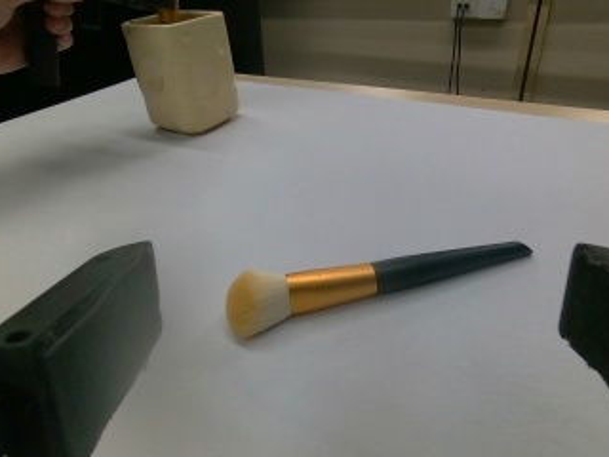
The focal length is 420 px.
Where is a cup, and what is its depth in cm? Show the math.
Location: (185, 71)
Endpoints: (139, 82), (230, 63)
Size in pixels = sqrt((230 - 139)^2 + (82 - 63)^2) = 93 px
Real size: about 9.5 cm
Distance = focal length * real size / size in pixels = 420 * 9.5 / 93 = 42.9 cm
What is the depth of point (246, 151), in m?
0.39
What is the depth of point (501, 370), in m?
0.18
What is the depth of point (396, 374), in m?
0.18
